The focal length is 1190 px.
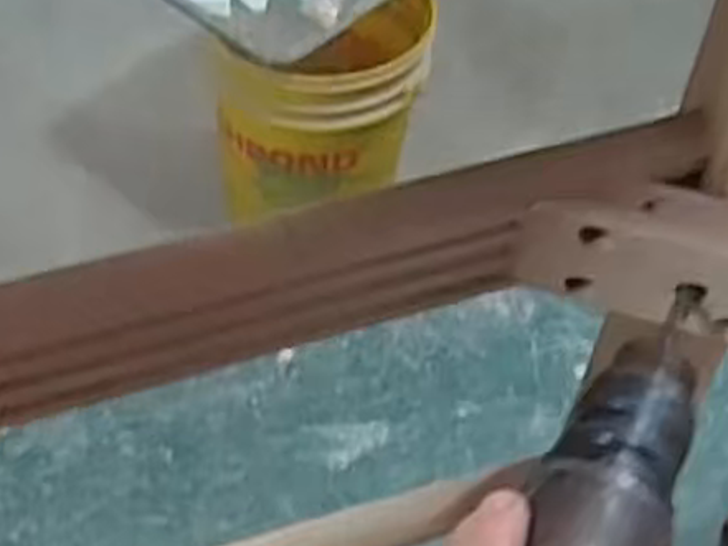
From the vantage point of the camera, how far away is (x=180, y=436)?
78.2cm

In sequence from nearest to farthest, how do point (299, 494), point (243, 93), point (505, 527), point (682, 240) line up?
point (505, 527), point (682, 240), point (299, 494), point (243, 93)

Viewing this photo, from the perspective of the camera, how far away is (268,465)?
77.6 cm

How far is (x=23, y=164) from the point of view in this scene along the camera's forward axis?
6.893 feet

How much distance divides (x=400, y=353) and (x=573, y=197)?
0.476m

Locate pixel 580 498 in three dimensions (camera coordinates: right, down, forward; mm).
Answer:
(55, 57, 306)

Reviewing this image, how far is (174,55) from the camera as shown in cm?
216.1

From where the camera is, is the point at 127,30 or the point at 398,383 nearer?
the point at 398,383

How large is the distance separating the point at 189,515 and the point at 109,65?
4.957 feet

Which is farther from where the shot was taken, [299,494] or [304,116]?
[304,116]

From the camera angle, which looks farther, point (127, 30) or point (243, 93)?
point (127, 30)

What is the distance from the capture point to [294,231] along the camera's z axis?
1.167 ft

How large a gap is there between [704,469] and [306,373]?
27.6 cm

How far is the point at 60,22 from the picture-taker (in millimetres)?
2123

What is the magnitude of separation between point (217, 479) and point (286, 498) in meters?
0.047

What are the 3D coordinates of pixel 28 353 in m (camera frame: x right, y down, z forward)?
(-0.096, 0.023, 0.333)

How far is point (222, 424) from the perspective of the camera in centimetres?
79.0

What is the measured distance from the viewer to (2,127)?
2088mm

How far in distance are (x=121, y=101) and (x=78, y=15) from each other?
174 millimetres

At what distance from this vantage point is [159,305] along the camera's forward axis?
13.74 inches

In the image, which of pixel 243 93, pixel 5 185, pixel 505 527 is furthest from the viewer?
pixel 5 185

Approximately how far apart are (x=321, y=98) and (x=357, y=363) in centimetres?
85.2

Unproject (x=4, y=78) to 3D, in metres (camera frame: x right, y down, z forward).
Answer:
(-0.646, -0.350, 2.091)
